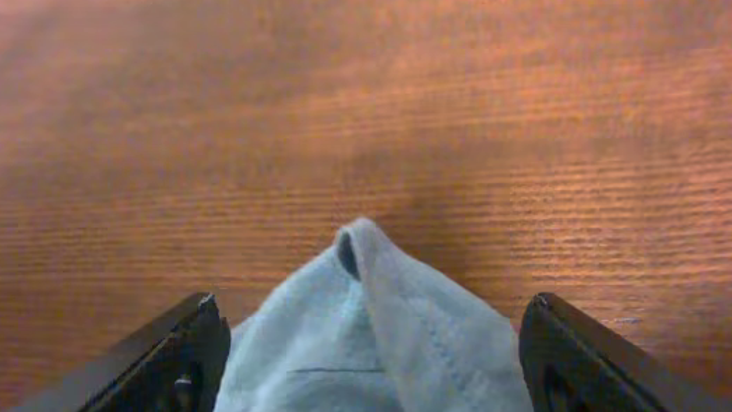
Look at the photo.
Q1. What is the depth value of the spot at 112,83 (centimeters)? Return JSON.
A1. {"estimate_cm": 17.8}

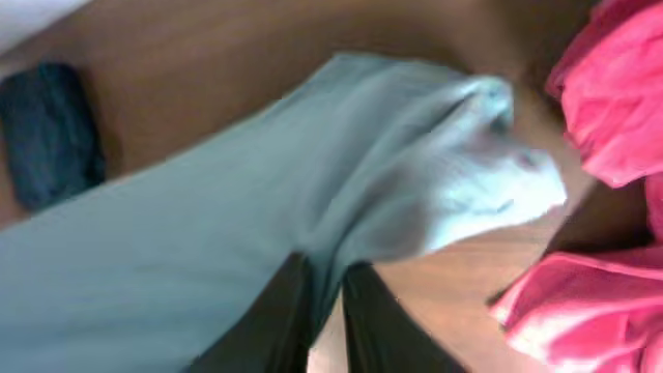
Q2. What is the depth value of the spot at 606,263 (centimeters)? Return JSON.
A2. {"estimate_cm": 26.9}

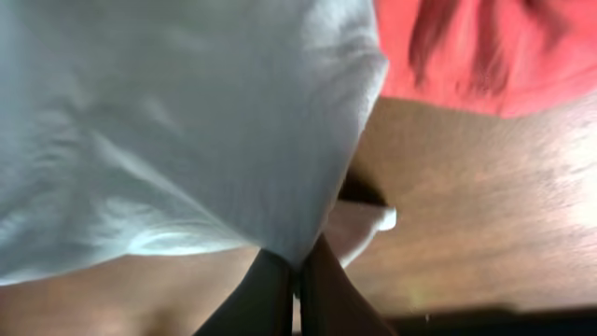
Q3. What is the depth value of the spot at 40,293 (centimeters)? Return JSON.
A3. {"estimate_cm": 55.1}

